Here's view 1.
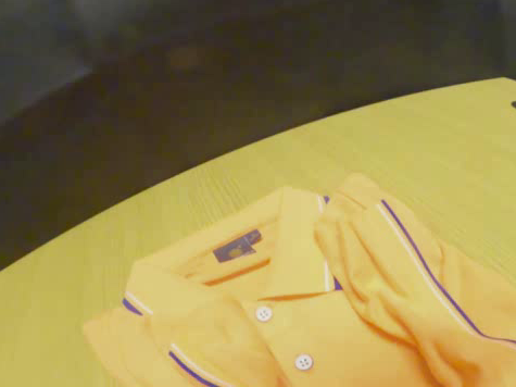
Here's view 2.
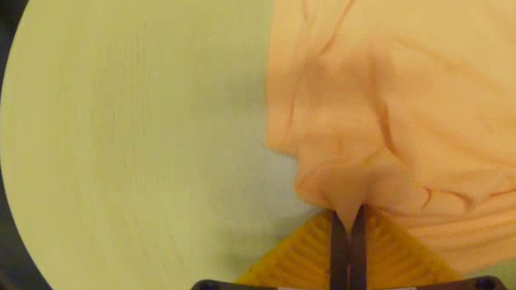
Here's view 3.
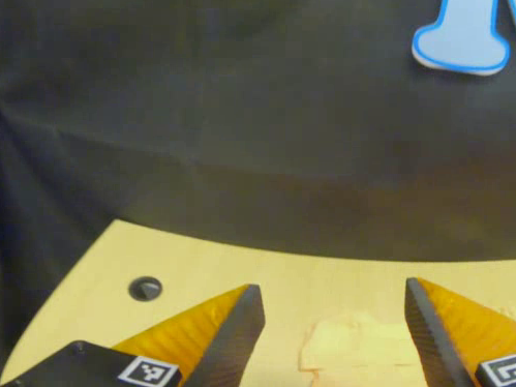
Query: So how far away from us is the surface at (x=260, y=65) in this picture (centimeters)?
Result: I'd say 39.6 centimeters.
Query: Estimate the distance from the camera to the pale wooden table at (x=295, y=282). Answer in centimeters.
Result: It's about 51.3 centimeters away.
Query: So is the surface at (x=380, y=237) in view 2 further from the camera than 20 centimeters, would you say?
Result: no
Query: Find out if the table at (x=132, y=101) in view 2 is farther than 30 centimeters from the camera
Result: no
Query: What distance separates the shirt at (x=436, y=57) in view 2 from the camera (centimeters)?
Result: It's about 15.0 centimeters away.
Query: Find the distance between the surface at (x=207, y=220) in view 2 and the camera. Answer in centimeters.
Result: About 18.1 centimeters.
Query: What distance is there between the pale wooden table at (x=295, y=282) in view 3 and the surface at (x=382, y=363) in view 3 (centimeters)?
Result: Around 20.1 centimeters, point to point.
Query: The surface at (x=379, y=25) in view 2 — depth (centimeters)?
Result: Estimated at 16.4 centimeters.
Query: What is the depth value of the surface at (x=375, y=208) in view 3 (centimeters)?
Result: The depth is 47.3 centimeters.
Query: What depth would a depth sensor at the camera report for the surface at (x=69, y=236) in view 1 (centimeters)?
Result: The surface at (x=69, y=236) in view 1 sits about 40.7 centimeters away.
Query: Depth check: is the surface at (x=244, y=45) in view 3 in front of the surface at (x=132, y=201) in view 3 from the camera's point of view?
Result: yes
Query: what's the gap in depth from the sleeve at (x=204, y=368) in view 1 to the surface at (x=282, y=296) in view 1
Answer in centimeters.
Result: The gap is 5.5 centimeters.
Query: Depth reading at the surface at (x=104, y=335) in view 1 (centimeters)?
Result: Its depth is about 19.7 centimeters.
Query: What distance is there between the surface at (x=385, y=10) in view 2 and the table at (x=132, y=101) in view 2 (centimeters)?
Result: Around 20.4 centimeters, point to point.
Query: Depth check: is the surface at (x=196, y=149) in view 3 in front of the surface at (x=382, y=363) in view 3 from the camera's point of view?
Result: no
